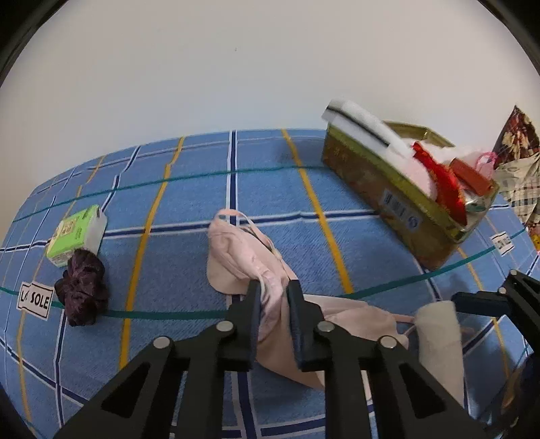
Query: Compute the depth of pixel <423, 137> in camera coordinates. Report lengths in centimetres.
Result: 30.0
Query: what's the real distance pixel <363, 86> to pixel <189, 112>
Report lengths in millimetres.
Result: 279
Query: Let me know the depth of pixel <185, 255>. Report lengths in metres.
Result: 0.148
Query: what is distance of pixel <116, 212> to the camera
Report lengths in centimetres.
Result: 17.3
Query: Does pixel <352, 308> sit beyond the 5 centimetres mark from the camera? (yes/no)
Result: yes
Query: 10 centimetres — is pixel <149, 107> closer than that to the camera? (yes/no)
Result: no
